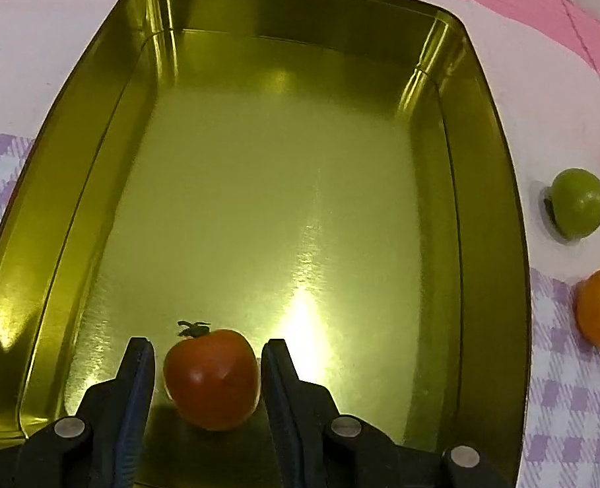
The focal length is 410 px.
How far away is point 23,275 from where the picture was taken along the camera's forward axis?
0.385 feet

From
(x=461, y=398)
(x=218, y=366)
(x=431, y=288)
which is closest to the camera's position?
(x=218, y=366)

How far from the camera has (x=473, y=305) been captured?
0.164 meters

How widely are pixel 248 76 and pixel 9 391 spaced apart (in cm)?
18.7

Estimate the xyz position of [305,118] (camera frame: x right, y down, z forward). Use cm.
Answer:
(0.4, -6.2, 19.8)

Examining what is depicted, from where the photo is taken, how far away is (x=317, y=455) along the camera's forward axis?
7.5 centimetres

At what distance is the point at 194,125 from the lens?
0.612 ft

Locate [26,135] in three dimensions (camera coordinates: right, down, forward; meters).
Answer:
(-0.139, -0.058, 0.172)

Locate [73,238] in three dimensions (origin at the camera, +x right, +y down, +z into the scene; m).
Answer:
(-0.092, -0.003, 0.148)

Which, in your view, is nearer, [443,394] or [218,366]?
[218,366]

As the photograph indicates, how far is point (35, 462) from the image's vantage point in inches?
2.16

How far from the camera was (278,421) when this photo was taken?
0.090 m

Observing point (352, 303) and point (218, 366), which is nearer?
point (218, 366)

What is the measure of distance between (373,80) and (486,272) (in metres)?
0.124

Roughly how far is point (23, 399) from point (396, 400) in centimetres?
14.4

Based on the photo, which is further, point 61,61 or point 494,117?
point 61,61

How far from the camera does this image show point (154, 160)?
17.5 cm

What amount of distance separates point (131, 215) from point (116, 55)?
7.9cm

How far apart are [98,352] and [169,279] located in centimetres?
4.1

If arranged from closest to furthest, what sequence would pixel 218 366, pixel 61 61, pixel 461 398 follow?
pixel 218 366, pixel 461 398, pixel 61 61

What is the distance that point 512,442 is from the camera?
0.357 ft

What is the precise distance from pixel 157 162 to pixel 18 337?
3.89 inches

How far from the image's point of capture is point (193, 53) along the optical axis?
0.206 metres
